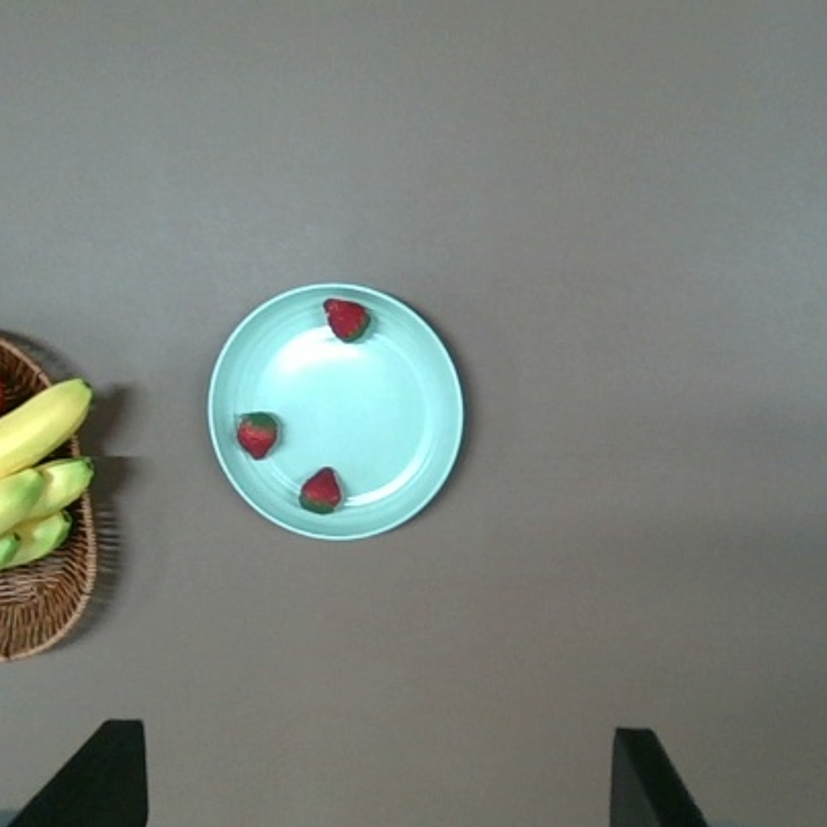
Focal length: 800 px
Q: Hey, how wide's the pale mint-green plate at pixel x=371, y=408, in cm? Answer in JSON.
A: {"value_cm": 19.8}
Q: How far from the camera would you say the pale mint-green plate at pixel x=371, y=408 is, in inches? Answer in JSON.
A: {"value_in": 24.9}
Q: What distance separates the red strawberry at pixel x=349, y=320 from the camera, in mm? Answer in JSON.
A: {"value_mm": 597}
